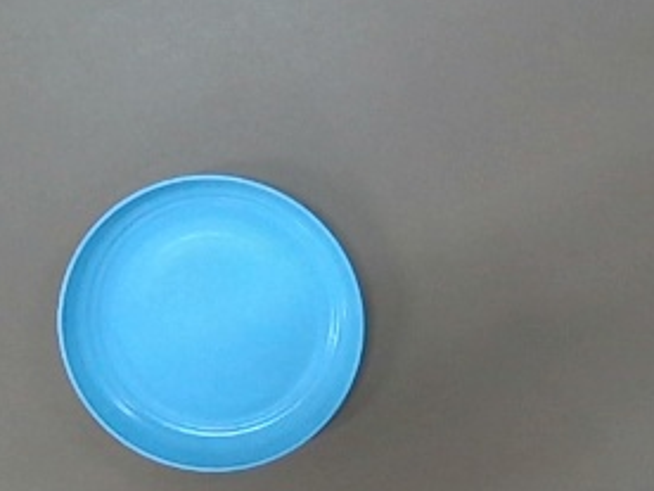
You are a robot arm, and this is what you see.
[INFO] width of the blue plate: 199 millimetres
